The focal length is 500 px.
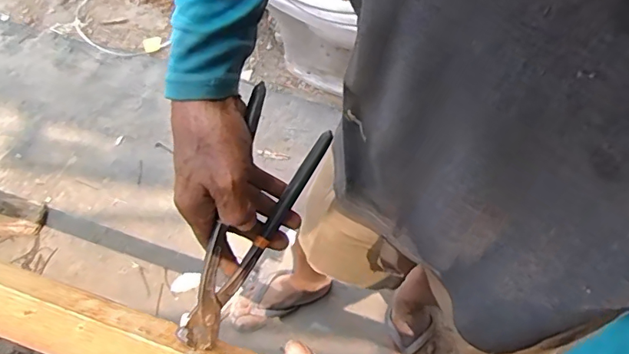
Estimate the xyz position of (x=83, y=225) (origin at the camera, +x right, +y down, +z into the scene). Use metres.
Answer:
(-0.608, 0.127, 1.319)

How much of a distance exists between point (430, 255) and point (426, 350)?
0.72m

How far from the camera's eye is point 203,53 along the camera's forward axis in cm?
36.2

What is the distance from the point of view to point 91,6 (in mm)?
1736

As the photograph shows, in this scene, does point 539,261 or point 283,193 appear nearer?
point 539,261

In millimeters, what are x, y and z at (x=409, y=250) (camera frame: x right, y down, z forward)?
(105, 82, 549)

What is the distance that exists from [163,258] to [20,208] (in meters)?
0.43

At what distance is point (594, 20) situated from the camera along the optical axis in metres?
0.17

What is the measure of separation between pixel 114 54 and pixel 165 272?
30.17 inches

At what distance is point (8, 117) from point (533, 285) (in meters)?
1.61

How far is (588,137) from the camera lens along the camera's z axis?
216 mm

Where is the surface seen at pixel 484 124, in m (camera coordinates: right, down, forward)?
(0.090, -0.028, 0.261)

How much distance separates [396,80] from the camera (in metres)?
0.32

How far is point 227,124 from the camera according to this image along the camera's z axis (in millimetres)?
363

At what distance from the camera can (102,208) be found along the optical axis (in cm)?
135.0

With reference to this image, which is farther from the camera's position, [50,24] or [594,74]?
[50,24]

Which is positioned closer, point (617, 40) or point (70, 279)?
point (617, 40)

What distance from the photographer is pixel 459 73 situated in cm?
25.0

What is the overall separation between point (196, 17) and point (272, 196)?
0.17m

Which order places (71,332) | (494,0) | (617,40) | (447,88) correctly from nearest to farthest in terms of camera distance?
(617,40), (494,0), (447,88), (71,332)

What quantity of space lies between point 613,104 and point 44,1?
78.26 inches

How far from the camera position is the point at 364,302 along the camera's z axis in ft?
3.91

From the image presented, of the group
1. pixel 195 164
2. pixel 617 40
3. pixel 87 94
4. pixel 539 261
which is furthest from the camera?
pixel 87 94
